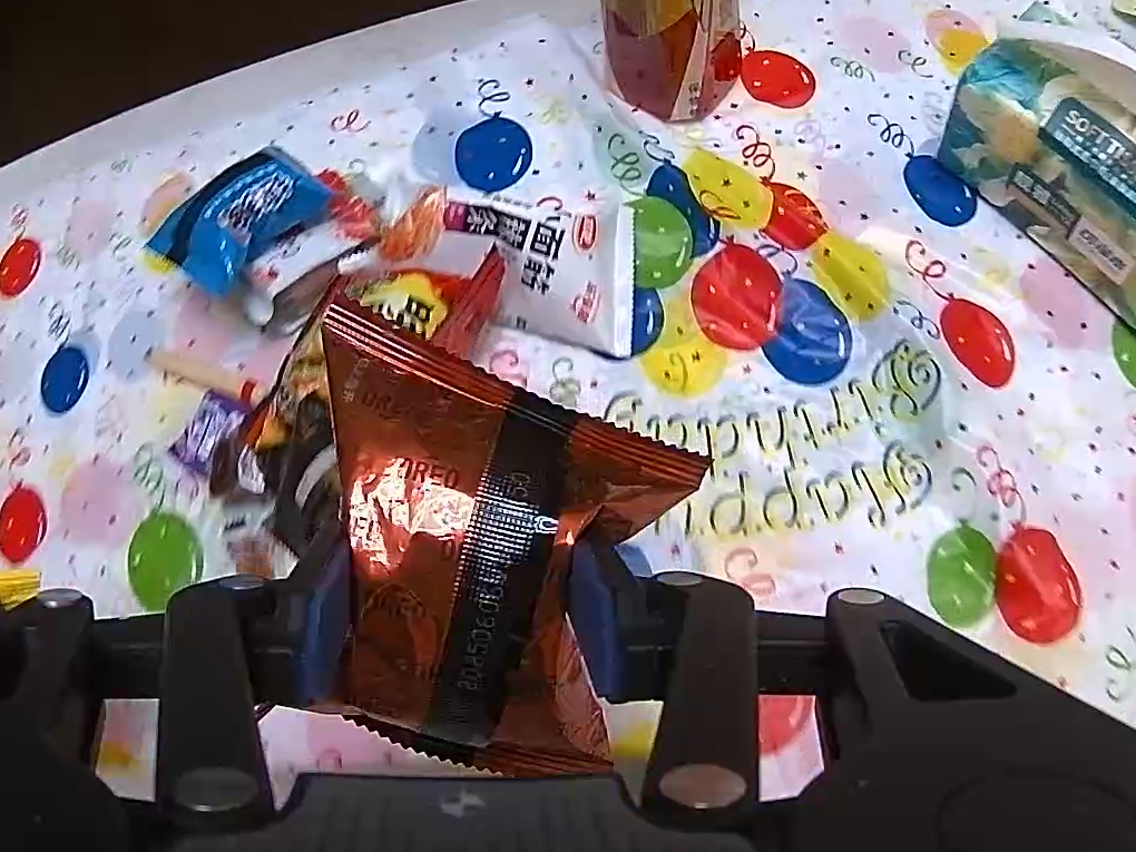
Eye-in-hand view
Between the claim that the blue packet at pixel 260,196 is further left than the brown foil packet at pixel 470,483 and the claim that the brown foil packet at pixel 470,483 is further left than the blue packet at pixel 260,196, which is mistaken, the first claim or the second claim?
1. the second claim 2. the first claim
Answer:
1
Someone named the side of the brown foil packet at pixel 470,483 that the blue packet at pixel 260,196 is on and got it wrong. Which side did they name, right or left?
1. right 2. left
Answer:
1
